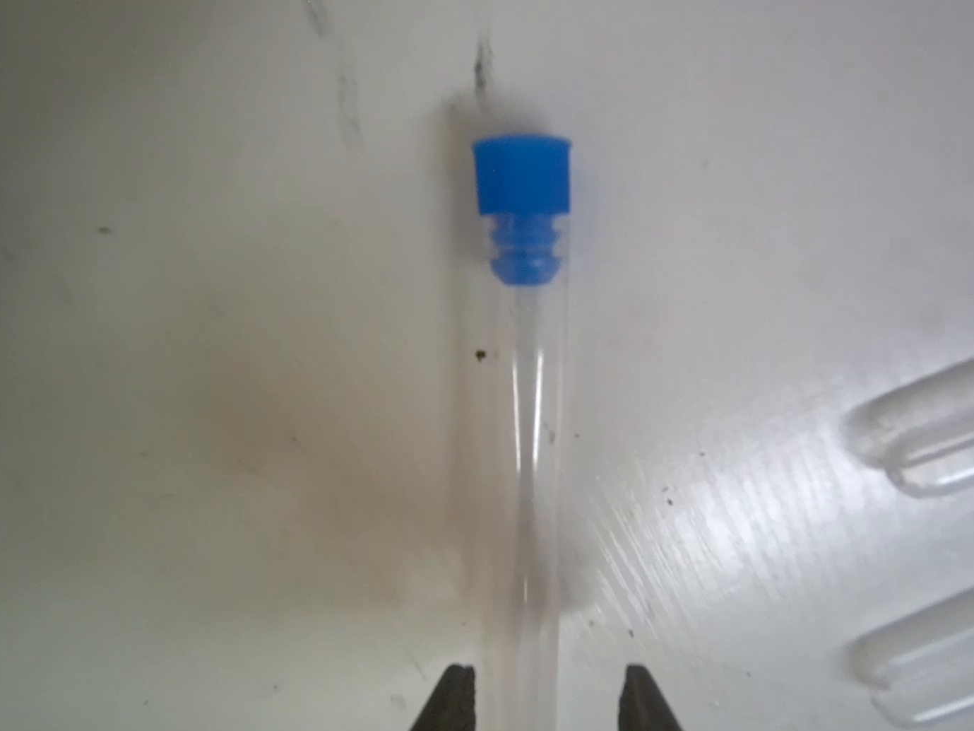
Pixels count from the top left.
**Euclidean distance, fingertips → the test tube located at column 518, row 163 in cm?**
Approx. 9.1 cm

